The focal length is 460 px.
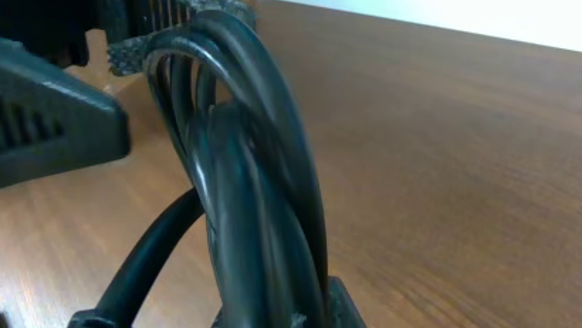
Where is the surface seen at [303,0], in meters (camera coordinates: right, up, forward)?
(0.026, 0.352, 0.973)

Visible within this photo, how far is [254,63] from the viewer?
80mm

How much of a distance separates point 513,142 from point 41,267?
636mm

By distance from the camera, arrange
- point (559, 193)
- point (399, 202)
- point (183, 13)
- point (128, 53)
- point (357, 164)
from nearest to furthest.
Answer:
1. point (183, 13)
2. point (128, 53)
3. point (559, 193)
4. point (399, 202)
5. point (357, 164)

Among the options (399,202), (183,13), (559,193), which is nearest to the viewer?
(183,13)

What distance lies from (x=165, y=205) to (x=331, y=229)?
0.257 meters

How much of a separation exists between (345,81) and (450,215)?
312 mm

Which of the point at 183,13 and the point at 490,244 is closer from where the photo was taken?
the point at 183,13

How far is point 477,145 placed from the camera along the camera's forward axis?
1.757 ft

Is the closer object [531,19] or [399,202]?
[399,202]

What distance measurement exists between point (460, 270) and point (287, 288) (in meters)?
0.410

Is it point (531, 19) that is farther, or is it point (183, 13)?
point (531, 19)

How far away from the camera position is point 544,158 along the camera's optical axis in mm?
492

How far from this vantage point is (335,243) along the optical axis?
1.671ft

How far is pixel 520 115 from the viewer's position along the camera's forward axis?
1.792ft

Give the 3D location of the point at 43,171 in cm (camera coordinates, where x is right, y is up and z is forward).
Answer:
(-6.1, -0.2, 11.5)

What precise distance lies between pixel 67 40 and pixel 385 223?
387 millimetres

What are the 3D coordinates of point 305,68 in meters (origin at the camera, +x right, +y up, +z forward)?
(0.026, 0.165, 0.791)

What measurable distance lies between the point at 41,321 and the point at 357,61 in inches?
22.61

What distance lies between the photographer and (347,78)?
72.7cm

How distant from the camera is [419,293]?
1.431ft

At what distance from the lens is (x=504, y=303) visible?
1.318ft

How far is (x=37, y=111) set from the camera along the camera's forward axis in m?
0.106
